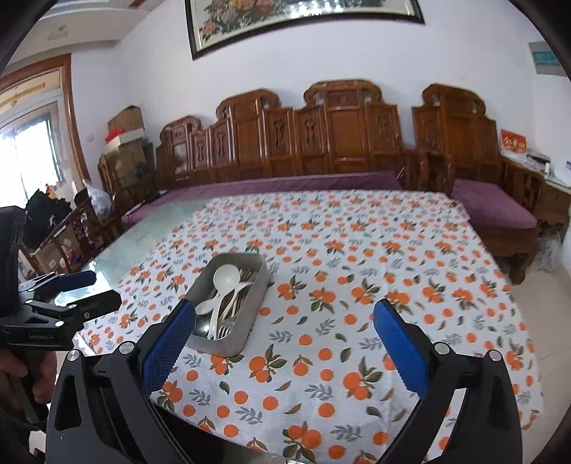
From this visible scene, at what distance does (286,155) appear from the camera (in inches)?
56.60

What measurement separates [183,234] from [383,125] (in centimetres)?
130.1

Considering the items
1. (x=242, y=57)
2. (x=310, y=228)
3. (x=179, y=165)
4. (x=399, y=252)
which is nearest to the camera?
(x=399, y=252)

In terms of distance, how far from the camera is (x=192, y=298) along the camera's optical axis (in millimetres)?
377

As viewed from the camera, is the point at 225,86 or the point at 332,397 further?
the point at 225,86

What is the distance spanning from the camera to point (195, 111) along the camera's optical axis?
155.7 centimetres

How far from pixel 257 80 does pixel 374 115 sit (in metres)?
0.877

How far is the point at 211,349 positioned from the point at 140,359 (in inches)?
10.49

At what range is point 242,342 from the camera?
0.316 metres

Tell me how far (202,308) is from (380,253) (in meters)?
0.386

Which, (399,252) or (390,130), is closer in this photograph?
(399,252)

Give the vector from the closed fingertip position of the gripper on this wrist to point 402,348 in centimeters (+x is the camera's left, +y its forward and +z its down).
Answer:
(-5.1, -5.0, 1.1)

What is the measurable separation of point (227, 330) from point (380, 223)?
0.467 m

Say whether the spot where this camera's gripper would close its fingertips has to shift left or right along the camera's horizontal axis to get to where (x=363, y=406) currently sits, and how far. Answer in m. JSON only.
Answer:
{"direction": "right", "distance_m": 0.099}

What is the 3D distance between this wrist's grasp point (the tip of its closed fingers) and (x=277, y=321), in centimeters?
24.8

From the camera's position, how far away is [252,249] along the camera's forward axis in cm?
55.8

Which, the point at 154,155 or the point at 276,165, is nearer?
the point at 276,165

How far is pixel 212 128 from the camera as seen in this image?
154.5 centimetres

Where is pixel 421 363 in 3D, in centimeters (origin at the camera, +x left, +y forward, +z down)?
(-5.2, 6.2, 4.7)

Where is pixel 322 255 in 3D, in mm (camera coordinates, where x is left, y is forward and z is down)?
(-87, 492, 33)

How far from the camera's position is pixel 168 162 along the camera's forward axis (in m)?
1.802

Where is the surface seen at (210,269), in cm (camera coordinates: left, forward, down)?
(15.6, 44.0, 6.0)

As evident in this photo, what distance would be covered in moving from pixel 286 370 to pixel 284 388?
3.0 cm

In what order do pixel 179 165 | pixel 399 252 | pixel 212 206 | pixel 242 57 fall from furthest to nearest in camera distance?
pixel 179 165
pixel 242 57
pixel 212 206
pixel 399 252

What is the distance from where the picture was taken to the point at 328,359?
279 mm

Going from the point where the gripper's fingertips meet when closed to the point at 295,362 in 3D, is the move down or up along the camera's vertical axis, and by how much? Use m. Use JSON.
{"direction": "down", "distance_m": 0.139}

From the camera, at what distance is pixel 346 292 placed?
1.264 ft
